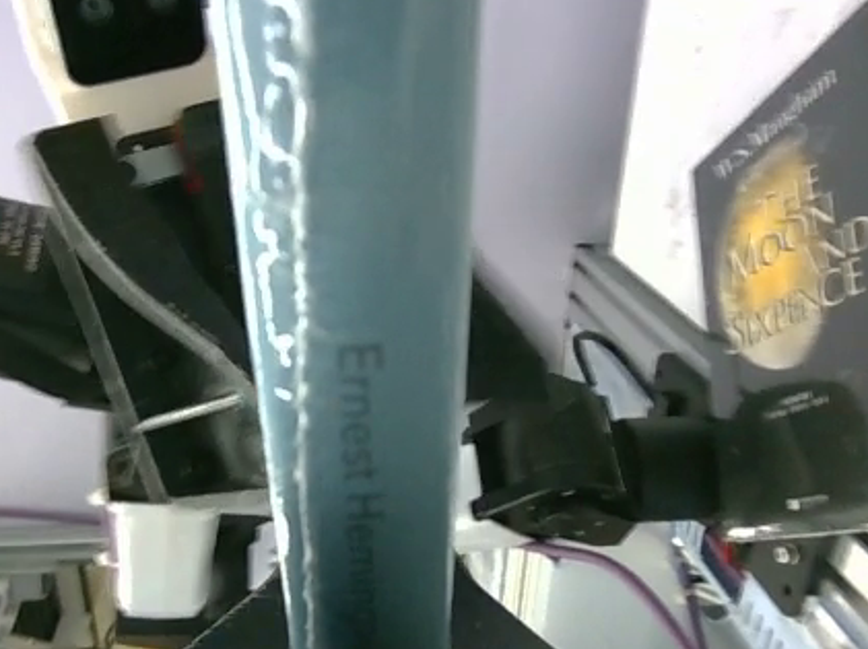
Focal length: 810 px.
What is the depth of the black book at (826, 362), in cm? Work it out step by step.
True span ≈ 21.4 cm
Edges: (786, 79), (851, 530)
Span in the image = √((851 − 786)² + (530 − 79)²) = 456 px
Distance from the camera = focal length × true span / span in the image = 810 × 21.4 / 456 = 38.0 cm
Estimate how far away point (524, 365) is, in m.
0.200
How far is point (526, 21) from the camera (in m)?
0.641
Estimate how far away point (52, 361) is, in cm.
29.1
